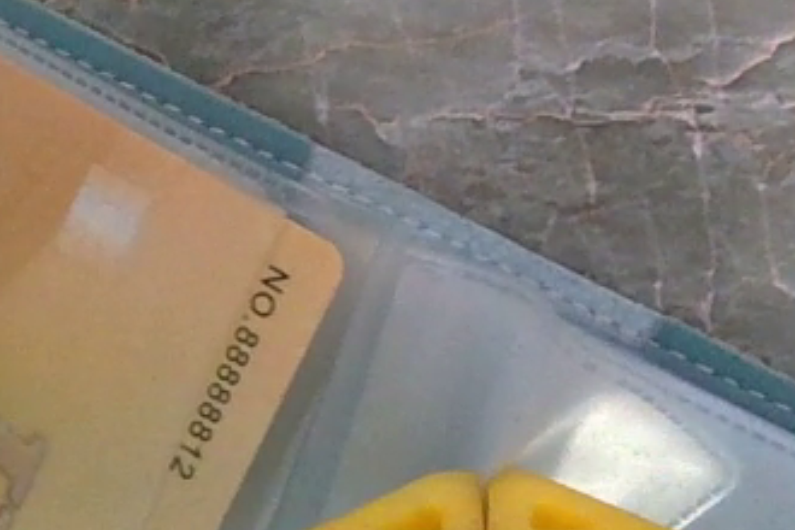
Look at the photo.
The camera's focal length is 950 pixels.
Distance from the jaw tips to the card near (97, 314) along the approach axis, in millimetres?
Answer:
It's 16 mm.
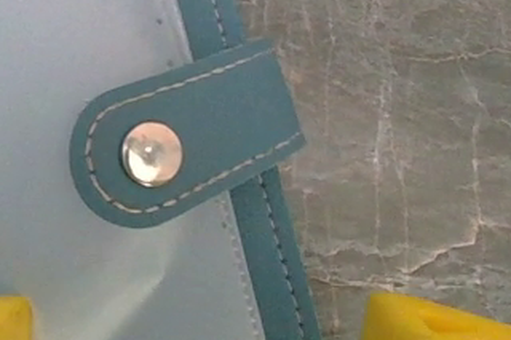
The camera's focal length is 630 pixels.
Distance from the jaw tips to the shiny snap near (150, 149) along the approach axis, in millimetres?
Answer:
It's 12 mm.
